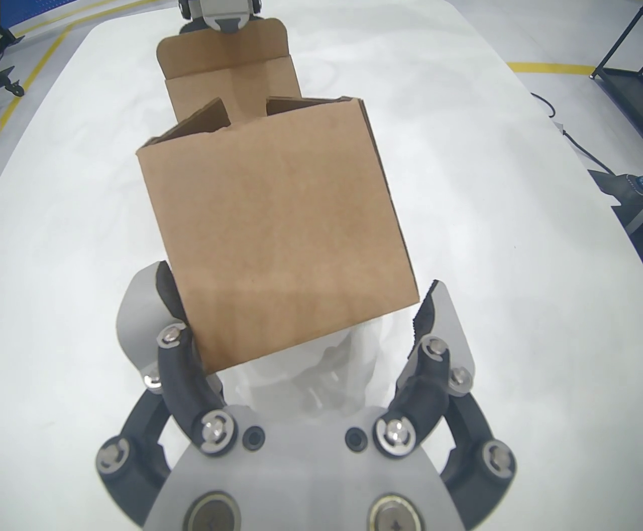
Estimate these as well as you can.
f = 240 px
the spot at pixel (144,99) z distance from camera = 10.0 inches
dist the spot at pixel (238,204) to the spot at pixel (201,240) = 0.7 inches
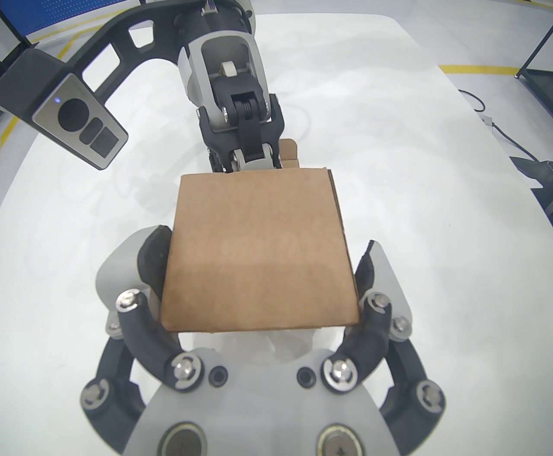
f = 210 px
the spot at pixel (228,171) z distance from camera = 4.9 inches
dist the spot at pixel (77,91) to the spot at pixel (259,352) = 7.4 inches
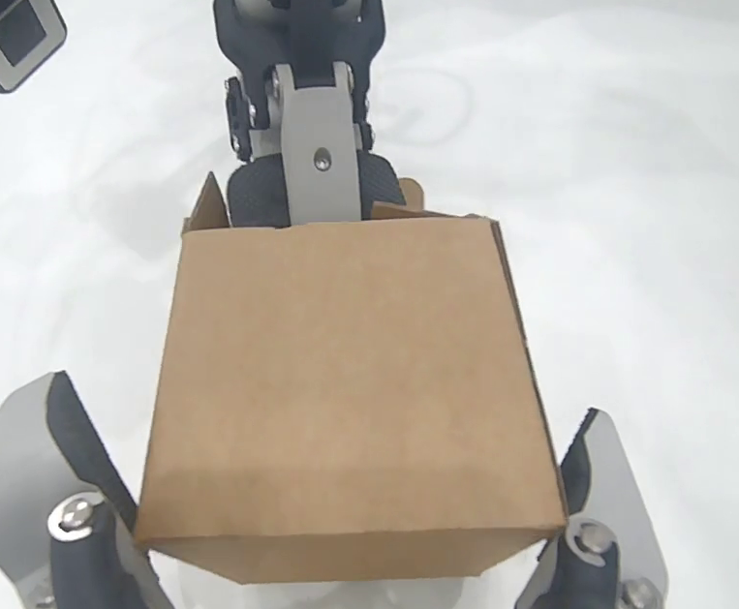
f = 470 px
the spot at pixel (462,546) z distance from camera = 3.7 inches
dist the spot at pixel (462,546) to the spot at pixel (291,307) = 2.6 inches
